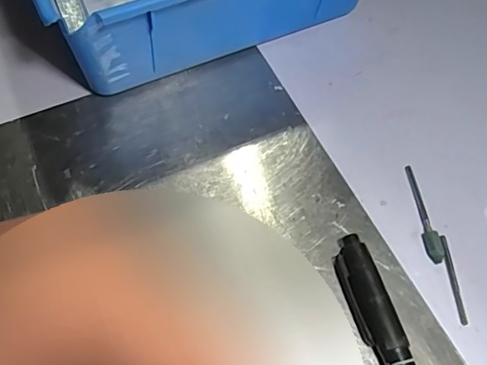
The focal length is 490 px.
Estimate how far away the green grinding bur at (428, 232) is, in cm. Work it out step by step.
Opposite edges: (407, 165), (439, 263)
Real size ≈ 4.6 cm
Size in the image = √((439 − 407)² + (263 − 165)²) = 103 px
Depth = focal length × real size ÷ size in the image = 490 × 4.6 ÷ 103 = 21.9 cm
